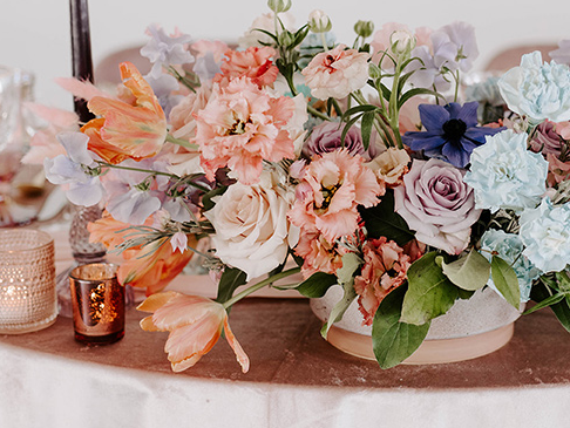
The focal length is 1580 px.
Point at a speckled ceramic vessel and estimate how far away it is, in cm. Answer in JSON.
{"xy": [442, 335], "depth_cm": 121.2}
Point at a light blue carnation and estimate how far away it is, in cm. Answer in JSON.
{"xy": [507, 172], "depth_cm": 109.4}
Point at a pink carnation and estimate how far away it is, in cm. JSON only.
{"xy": [245, 130], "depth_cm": 109.8}
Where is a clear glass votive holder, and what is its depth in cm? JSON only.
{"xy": [15, 280], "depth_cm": 126.8}
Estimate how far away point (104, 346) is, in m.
1.262
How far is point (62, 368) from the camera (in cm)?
123.5
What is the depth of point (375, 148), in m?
1.184
